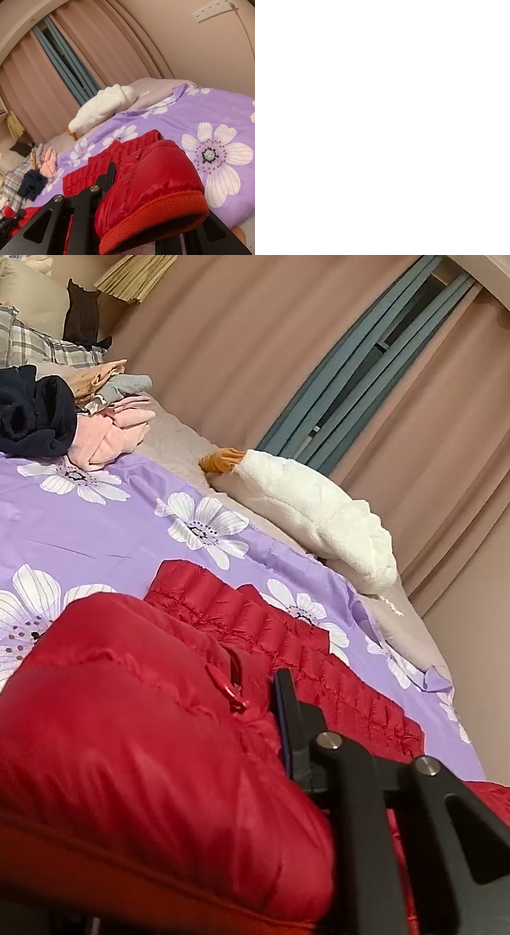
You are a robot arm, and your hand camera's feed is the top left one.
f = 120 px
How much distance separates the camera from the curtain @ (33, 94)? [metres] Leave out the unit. 1.28
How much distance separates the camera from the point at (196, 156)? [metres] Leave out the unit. 0.27
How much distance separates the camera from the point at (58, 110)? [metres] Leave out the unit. 1.42
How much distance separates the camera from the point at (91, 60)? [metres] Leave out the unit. 1.27
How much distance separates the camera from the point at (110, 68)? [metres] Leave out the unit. 1.34
